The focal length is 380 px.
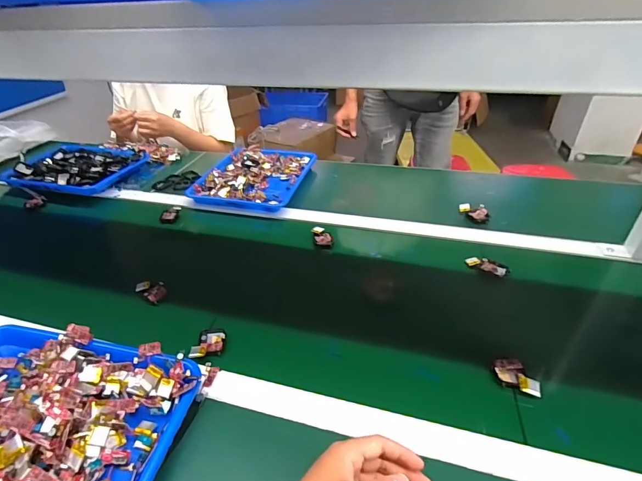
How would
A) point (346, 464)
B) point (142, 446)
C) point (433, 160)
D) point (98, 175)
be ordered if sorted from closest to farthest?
1. point (346, 464)
2. point (142, 446)
3. point (98, 175)
4. point (433, 160)

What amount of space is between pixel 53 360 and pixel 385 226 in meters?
0.61

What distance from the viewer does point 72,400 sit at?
403 millimetres

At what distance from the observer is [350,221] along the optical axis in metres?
0.82

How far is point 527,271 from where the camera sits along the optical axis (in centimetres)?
85.1

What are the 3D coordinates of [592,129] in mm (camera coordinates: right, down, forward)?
(1490, -619, 2308)

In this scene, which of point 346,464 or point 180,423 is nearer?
point 346,464

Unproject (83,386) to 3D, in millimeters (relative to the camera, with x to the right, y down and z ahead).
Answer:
(-284, 173, 431)

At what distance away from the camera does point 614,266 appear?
766mm

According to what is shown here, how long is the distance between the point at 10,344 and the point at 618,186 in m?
1.69

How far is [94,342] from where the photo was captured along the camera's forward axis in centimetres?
48.0

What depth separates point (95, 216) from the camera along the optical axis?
879 millimetres

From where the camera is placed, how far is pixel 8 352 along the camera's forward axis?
19.74 inches

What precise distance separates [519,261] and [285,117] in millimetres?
2016

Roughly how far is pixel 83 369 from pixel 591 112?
2.67 metres

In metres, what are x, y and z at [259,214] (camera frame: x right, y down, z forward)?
(-0.136, -0.058, 0.819)

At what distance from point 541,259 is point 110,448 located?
0.83 m

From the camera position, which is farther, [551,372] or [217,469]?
[551,372]

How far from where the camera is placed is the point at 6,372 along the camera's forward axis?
45.3 centimetres

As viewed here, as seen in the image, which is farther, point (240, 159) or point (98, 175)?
point (240, 159)

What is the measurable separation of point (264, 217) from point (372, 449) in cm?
54.5

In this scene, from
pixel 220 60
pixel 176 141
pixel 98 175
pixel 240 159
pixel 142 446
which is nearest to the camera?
pixel 220 60

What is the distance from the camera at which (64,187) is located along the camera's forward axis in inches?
33.82
